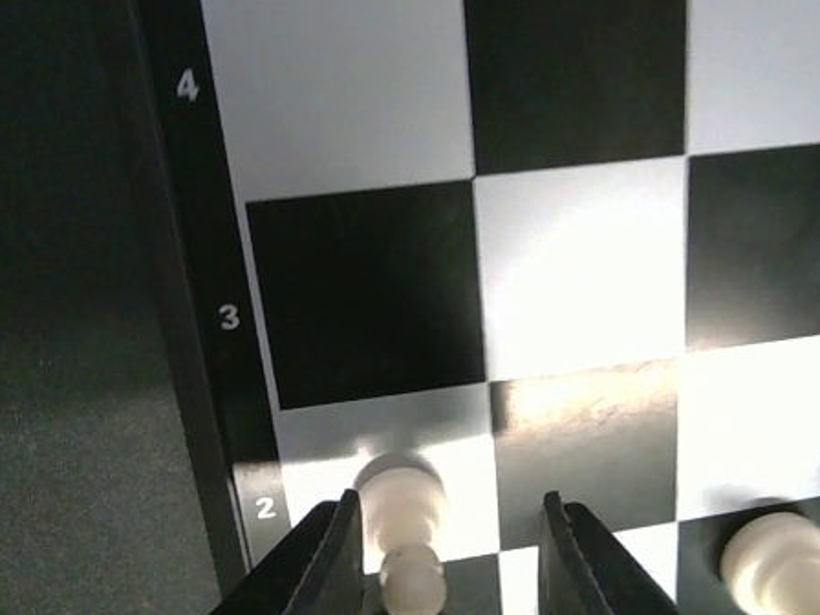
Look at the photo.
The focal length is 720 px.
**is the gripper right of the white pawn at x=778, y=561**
No.

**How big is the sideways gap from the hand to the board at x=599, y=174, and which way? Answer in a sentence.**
The horizontal offset in the image from the tool tip to the board at x=599, y=174 is 2 centimetres right.

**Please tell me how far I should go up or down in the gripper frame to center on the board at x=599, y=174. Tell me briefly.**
Go 4 centimetres up.

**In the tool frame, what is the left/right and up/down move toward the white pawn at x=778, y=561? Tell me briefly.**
Move 5 centimetres right and 2 centimetres down.

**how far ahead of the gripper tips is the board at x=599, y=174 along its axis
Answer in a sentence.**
In the gripper's forward direction, the gap from the tips to the board at x=599, y=174 measures 3 centimetres.

